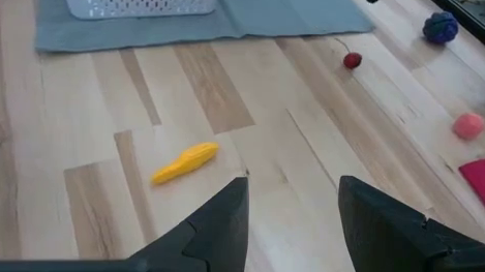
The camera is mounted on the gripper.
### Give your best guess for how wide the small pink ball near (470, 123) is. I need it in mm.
32 mm

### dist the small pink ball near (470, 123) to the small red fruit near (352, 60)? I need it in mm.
162 mm

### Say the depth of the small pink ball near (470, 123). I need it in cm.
40.0 cm

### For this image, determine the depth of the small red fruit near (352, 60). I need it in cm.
44.2 cm

